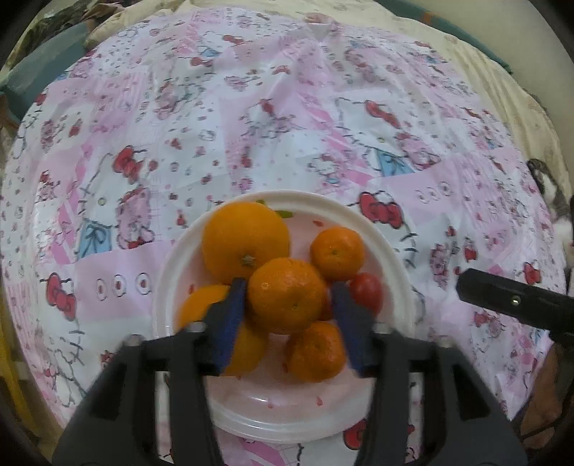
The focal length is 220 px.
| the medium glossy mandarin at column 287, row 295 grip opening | 4.2 centimeters |
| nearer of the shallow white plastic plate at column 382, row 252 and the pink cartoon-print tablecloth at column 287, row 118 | The shallow white plastic plate |
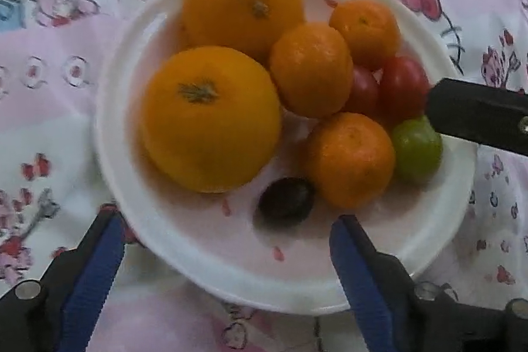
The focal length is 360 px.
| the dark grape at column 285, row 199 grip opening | 2.6 centimeters |
